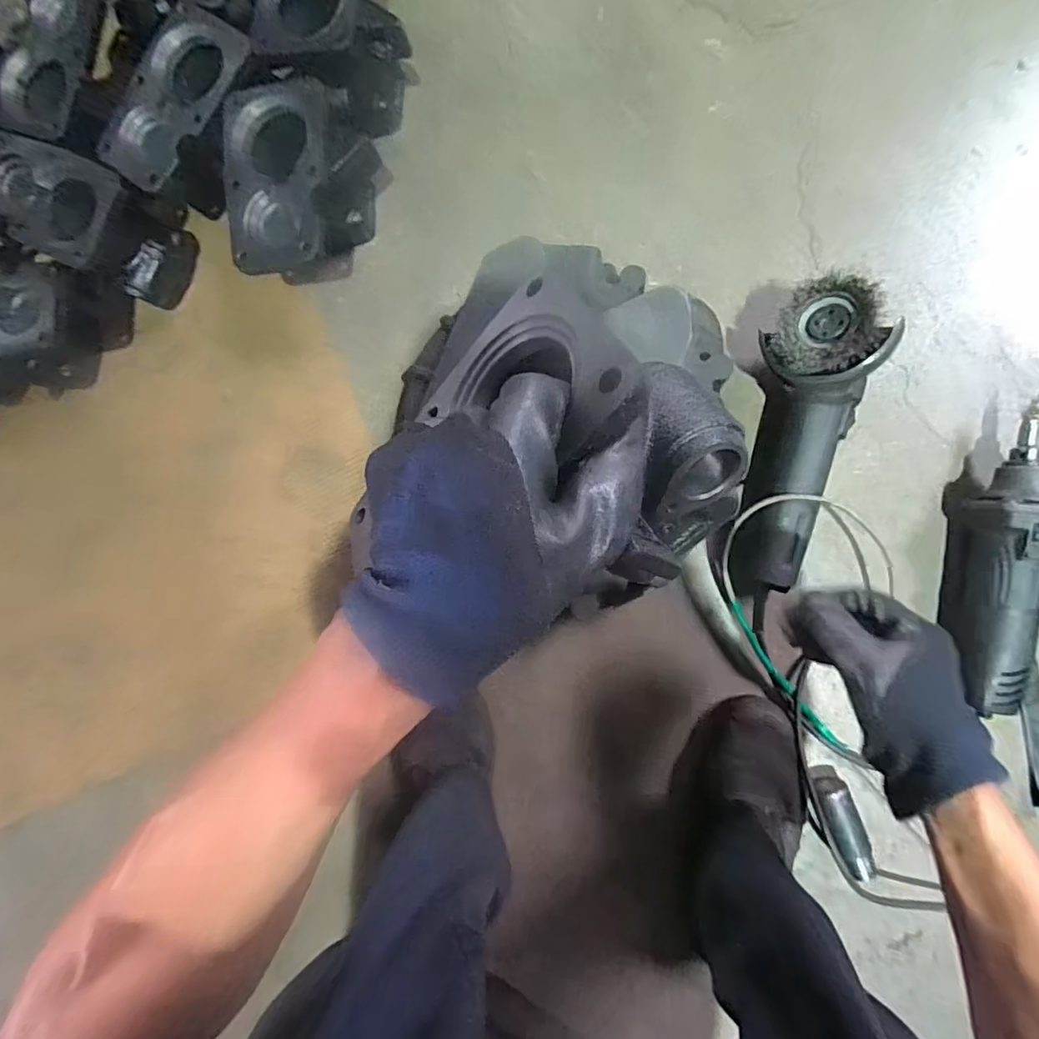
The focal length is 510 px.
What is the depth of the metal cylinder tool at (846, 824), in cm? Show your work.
Edges: (817, 765), (867, 883)
Real span across the line of sight ≈ 13.0 cm
Apparent span = √((867 − 817)² + (883 − 765)²) = 128 px
Depth = focal length × real span / apparent span = 510 × 13.0 / 128 = 51.8 cm
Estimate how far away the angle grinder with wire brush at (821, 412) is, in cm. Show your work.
Edges: (866, 281), (735, 588)
Real span across the line of sight ≈ 32.0 cm
Apparent span = √((866 − 735)² + (588 − 281)²) = 334 px
Depth = focal length × real span / apparent span = 510 × 32.0 / 334 = 48.9 cm
